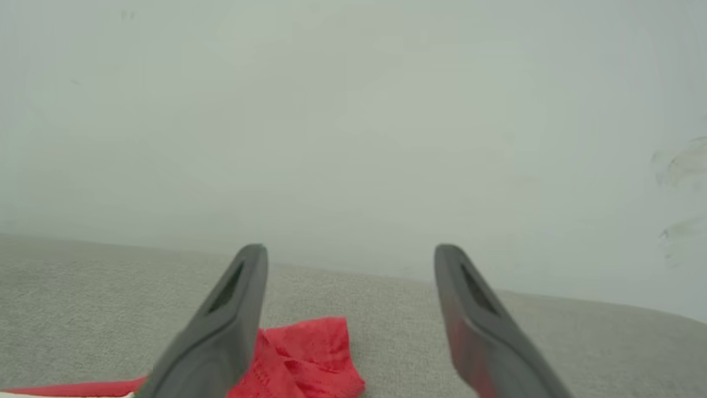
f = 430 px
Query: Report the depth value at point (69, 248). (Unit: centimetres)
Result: The camera sees point (69, 248) at a depth of 47.9 centimetres.
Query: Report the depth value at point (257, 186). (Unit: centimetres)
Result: The camera sees point (257, 186) at a depth of 63.3 centimetres.
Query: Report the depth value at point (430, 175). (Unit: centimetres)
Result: The camera sees point (430, 175) at a depth of 58.8 centimetres.
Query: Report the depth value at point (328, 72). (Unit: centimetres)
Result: The camera sees point (328, 72) at a depth of 56.4 centimetres.
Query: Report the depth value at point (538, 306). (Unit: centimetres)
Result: The camera sees point (538, 306) at a depth of 40.8 centimetres.
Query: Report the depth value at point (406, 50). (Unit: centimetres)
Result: The camera sees point (406, 50) at a depth of 54.2 centimetres.
